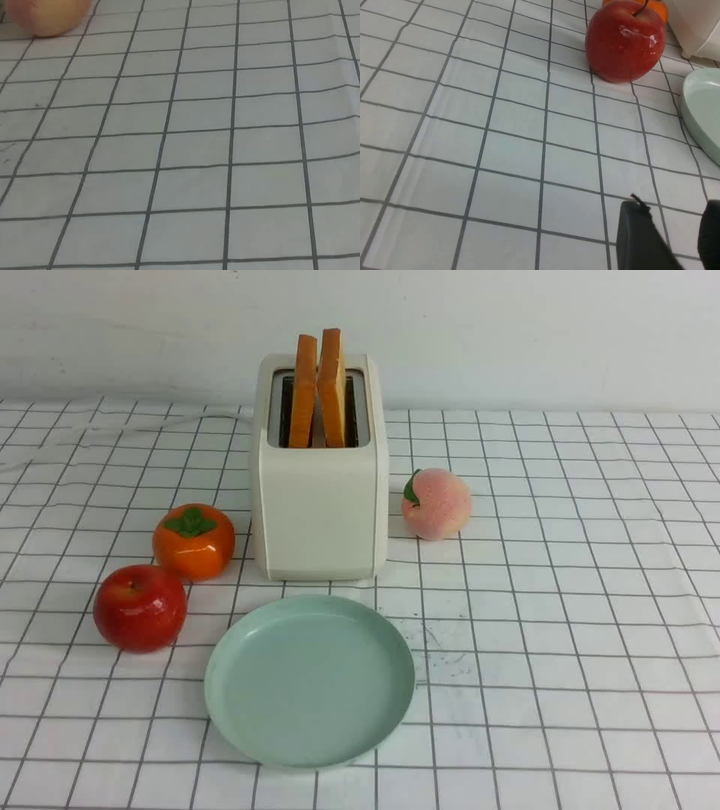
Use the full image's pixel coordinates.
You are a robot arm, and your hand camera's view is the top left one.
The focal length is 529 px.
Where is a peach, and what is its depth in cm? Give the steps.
Location: (49, 4)
Endpoints: (6, 9), (89, 9)
Apparent span = 89 - 6 = 83 px
Actual span ≈ 7.1 cm
Distance = focal length × actual span / apparent span = 529 × 7.1 / 83 = 45.3 cm
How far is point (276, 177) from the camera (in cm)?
32.0
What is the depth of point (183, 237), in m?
0.296
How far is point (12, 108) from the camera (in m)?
0.420
